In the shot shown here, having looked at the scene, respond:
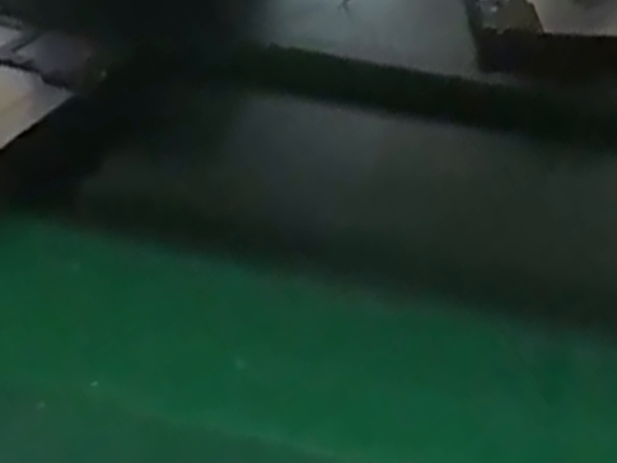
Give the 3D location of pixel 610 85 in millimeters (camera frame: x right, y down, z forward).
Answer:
(228, -110, 716)

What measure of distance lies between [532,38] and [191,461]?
1.434 feet

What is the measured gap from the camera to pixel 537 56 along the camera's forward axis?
2.376 ft

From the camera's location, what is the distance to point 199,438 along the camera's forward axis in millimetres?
451

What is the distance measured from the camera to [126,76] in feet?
1.972

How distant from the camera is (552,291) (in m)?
0.595

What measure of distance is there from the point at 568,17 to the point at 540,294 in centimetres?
29.0

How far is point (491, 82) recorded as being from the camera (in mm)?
708

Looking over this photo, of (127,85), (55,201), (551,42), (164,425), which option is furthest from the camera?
(551,42)

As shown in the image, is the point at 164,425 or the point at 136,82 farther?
the point at 136,82

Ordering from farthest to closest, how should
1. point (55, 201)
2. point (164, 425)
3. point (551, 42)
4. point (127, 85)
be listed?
point (551, 42) > point (127, 85) > point (55, 201) > point (164, 425)

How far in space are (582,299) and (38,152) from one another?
336mm

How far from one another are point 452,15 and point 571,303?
0.476m

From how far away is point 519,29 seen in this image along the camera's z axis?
723 mm

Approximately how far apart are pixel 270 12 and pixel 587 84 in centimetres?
35.1

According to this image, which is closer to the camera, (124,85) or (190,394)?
(190,394)

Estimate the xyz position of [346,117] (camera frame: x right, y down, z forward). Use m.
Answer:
(0.025, -0.075, 0.636)

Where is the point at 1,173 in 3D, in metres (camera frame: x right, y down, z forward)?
(-0.164, -0.031, 0.534)

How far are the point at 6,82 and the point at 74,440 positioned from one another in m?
0.228

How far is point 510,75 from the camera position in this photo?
2.344ft

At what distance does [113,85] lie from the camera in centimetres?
59.8

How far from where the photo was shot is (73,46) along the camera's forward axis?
648 mm

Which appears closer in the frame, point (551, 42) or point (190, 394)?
point (190, 394)
